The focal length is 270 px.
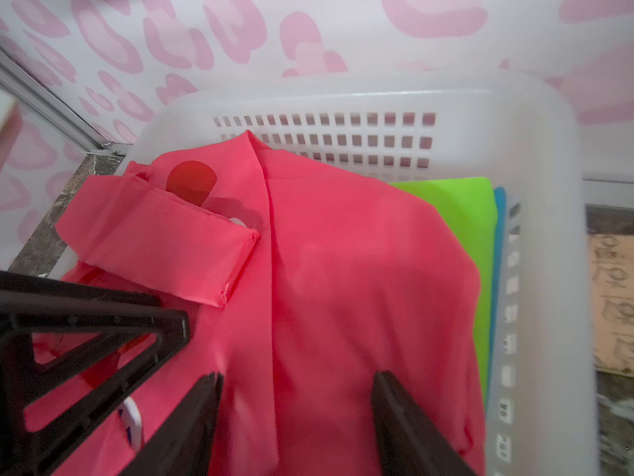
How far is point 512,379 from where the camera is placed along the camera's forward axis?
0.09 metres

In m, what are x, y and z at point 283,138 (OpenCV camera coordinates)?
(-0.025, -0.068, 0.194)

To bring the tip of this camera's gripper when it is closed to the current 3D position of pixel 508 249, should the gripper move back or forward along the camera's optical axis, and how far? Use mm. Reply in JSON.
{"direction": "forward", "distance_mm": 18}

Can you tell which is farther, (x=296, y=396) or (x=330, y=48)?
(x=330, y=48)

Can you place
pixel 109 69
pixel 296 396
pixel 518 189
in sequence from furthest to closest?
1. pixel 109 69
2. pixel 518 189
3. pixel 296 396

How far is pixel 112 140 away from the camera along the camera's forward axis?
1.481 ft

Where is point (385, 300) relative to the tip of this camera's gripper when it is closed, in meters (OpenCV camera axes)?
(0.035, -0.029, 0.008)

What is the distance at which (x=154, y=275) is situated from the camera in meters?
0.12

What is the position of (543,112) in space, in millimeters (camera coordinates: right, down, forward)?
(94, -49, 123)

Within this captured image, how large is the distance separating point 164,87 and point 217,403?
0.33m

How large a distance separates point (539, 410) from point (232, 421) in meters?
0.09

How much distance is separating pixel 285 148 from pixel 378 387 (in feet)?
0.53

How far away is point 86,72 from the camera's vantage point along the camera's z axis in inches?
12.30

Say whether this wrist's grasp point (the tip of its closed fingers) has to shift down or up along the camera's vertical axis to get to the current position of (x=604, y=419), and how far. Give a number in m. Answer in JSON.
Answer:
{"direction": "down", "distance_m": 0.040}

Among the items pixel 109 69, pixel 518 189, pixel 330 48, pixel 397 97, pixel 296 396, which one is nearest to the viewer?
pixel 296 396

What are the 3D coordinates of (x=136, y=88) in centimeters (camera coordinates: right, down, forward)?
(-22.3, -17.2, 30.7)

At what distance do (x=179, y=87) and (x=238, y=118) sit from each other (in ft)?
0.49

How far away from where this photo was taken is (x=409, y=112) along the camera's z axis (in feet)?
0.50

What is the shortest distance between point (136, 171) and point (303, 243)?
0.421ft

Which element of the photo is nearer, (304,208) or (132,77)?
(304,208)

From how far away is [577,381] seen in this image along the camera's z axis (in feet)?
0.28

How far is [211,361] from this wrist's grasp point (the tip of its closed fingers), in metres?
0.03

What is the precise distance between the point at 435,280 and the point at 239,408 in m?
0.08

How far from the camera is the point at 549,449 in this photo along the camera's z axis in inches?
3.14

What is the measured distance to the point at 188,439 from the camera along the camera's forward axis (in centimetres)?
6.6

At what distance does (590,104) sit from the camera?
188mm

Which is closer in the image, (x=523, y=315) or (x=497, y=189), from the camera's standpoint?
(x=523, y=315)
